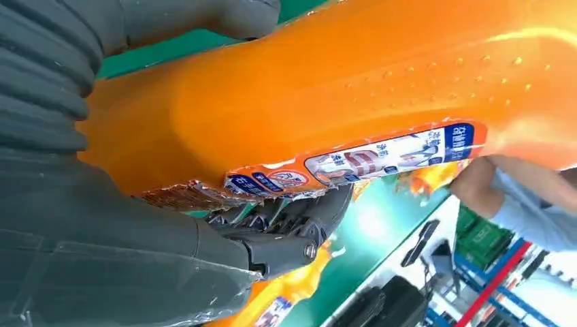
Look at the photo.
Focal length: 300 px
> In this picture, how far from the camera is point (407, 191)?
59.6 centimetres
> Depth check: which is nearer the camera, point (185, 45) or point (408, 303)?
point (185, 45)
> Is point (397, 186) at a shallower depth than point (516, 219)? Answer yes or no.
yes
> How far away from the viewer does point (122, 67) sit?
20.9 centimetres
